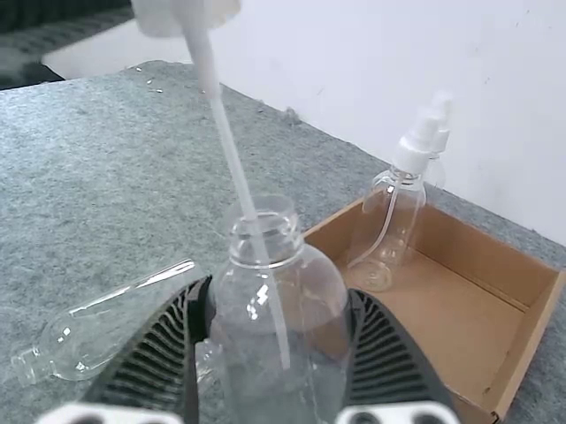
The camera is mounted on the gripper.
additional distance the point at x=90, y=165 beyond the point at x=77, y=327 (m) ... 0.16
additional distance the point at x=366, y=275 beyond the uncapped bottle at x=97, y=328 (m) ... 0.07
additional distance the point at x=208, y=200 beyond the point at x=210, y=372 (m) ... 0.15
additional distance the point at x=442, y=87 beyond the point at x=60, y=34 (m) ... 0.34
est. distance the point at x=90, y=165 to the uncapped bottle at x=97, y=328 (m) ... 0.22
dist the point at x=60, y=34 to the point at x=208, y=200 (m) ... 0.30
